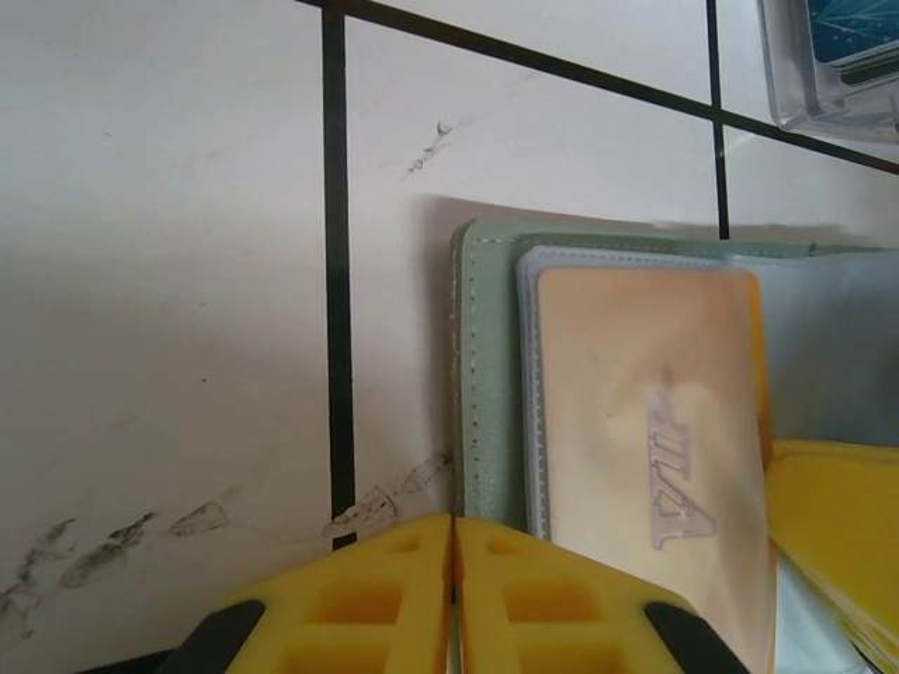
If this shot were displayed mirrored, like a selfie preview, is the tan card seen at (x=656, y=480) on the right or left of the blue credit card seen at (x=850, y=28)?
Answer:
Right
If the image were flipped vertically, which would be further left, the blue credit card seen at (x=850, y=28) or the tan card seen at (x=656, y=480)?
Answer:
The tan card
